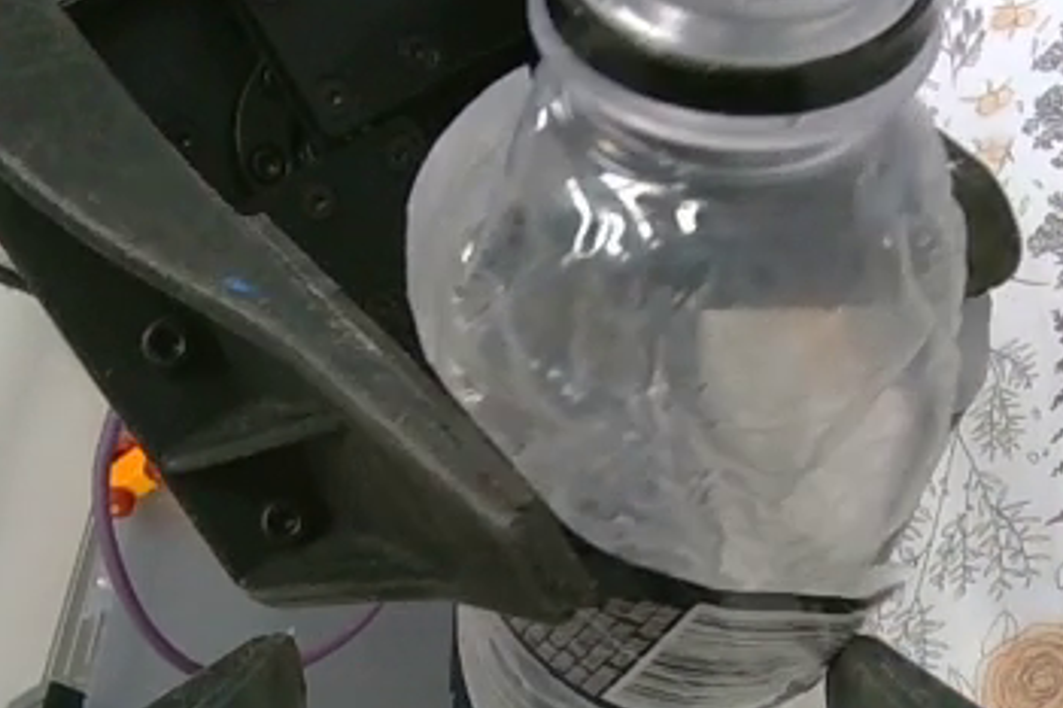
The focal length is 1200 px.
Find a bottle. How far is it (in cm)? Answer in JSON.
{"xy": [684, 235], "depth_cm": 9.6}
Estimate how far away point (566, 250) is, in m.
0.101
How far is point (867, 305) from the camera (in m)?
0.101
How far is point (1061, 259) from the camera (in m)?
0.425
